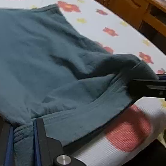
In the real scene, the spot at column 111, row 75 and the spot at column 157, row 107 are separated by 102 millimeters, point to point.
The depth of the spot at column 126, row 156 is 186 millimeters.
The spot at column 111, row 75 appears at a camera distance of 211 millimeters.
